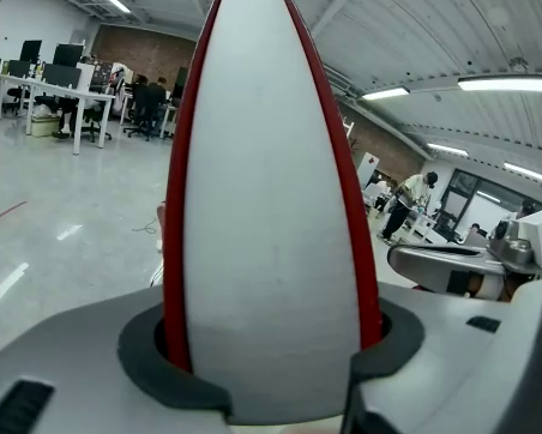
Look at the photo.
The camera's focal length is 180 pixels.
**Can you tell how far the spot at pixel 137,157 is from the camera? Measure in m. Round it. Reply in plain English.**
I'd say 2.1m.

**From this vantage point, how far off is the spot at pixel 432,204? Measure in m. Round it. Reply in plain English.**
It's roughly 4.3m from the lens.

**From the spot at pixel 410,79, how far is the spot at pixel 158,125? Measure in m. Round it. Reply in plain English.**
About 5.1m, straight-line.

**Next: the spot at pixel 140,50 or the spot at pixel 126,202, which is closer to the camera? Reply in plain English.**
Pretty sure it's the spot at pixel 126,202.

